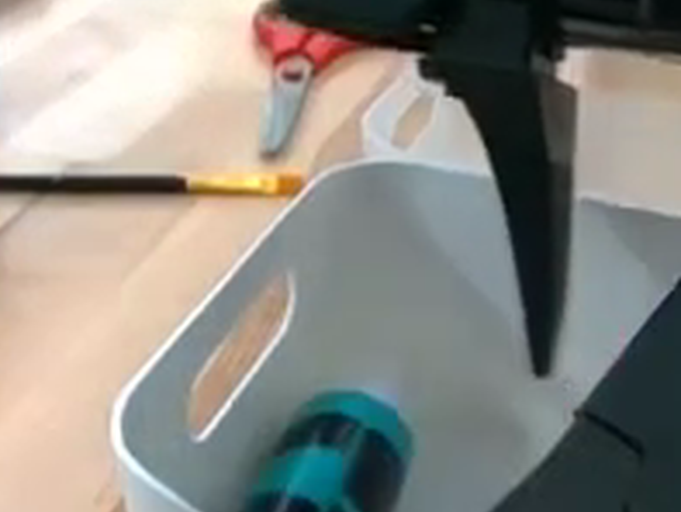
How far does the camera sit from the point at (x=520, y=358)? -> about 326 mm
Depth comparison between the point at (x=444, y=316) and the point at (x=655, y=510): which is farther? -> the point at (x=444, y=316)
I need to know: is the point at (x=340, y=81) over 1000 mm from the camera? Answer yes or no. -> no
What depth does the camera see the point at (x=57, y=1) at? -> about 646 mm
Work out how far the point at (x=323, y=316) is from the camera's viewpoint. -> about 317 mm
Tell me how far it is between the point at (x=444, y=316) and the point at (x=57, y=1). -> about 392 mm
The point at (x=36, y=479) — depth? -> about 333 mm
